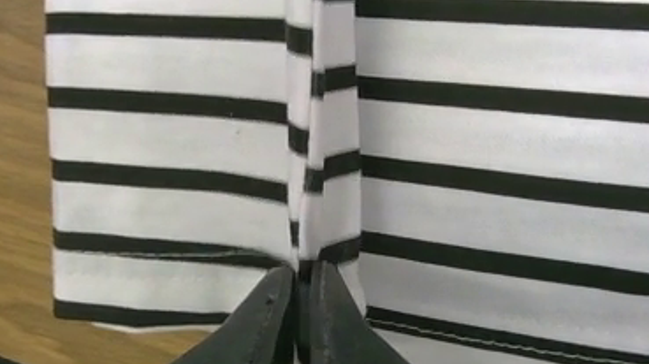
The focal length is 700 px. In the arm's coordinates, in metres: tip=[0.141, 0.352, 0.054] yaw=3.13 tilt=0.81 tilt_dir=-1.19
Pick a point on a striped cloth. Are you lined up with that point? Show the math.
Striped cloth: pixel (591, 176)
Where the gripper would land if lowered straight down: (347, 256)
Gap right in the image ≈ 0.057 m
Gap up in the image ≈ 0.021 m
Image right, in the arm's axes = (cos(yaw), sin(yaw)) = (cos(3.13), sin(3.13)) = (-1.000, 0.012)
Image up, in the arm's axes = (-sin(yaw), cos(yaw)) = (-0.012, -1.000)
Move = gap right × image right + gap up × image up = 0.057 × (-1.000, 0.012) + 0.021 × (-0.012, -1.000) = (-0.057, -0.020) m
Goal = tip + move = (0.141, 0.352) + (-0.057, -0.020) = (0.084, 0.332) m
Length of the move = √((-0.057)² + (-0.020)²) = 0.060 m
Lined up (within 0.02 m)? 0.060 ≥ 0.02, so no
